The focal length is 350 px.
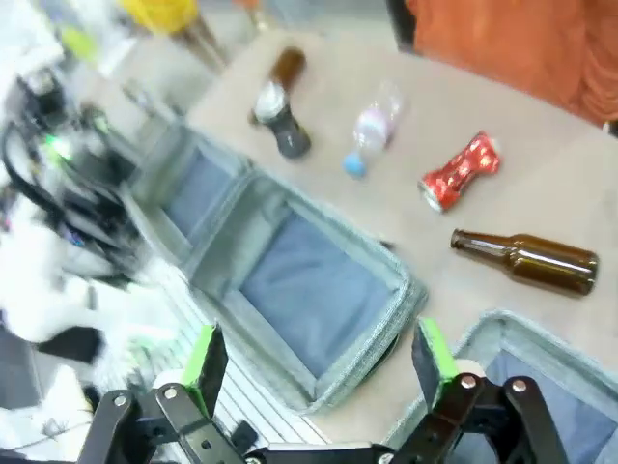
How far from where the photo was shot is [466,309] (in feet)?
1.327

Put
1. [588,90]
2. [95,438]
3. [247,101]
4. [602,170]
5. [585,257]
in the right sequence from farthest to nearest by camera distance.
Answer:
1. [247,101]
2. [588,90]
3. [602,170]
4. [585,257]
5. [95,438]

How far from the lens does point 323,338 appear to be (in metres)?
0.475

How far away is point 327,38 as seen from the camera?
0.730 m

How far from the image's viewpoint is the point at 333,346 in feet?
1.520

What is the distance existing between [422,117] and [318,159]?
0.195 meters

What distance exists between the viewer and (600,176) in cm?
36.2

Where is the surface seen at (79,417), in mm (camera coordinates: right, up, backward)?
(-636, -490, -727)

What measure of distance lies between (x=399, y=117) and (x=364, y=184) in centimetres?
13.8

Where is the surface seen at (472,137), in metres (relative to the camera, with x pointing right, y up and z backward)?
(0.249, 0.156, -0.480)

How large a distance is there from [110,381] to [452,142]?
1025 millimetres

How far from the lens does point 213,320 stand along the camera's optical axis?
0.482 metres

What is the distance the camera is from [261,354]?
46.6 cm

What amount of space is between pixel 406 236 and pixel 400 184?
0.086 meters

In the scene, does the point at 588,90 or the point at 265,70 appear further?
the point at 265,70

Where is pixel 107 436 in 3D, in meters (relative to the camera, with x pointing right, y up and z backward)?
(-0.052, -0.051, -0.070)

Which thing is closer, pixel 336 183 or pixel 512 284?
pixel 512 284

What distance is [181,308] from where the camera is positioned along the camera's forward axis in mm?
827

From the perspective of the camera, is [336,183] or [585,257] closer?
[585,257]

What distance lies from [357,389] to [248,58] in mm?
839

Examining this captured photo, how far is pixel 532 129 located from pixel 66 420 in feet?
4.205

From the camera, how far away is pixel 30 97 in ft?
1.303

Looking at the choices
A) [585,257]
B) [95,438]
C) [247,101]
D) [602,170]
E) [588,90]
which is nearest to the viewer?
[95,438]
